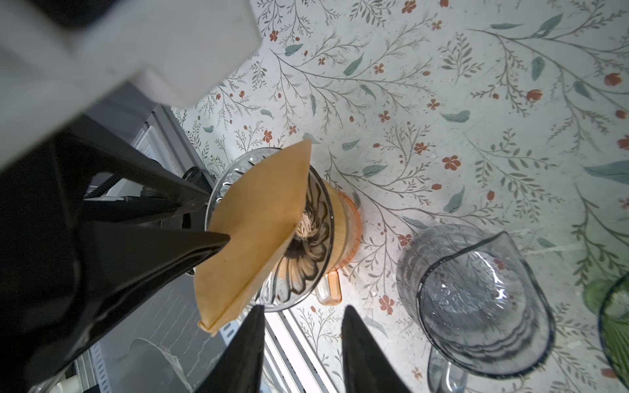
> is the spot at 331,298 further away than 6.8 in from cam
yes
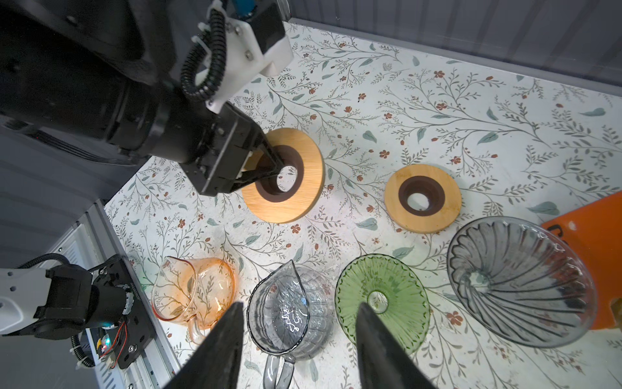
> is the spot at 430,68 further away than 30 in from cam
no
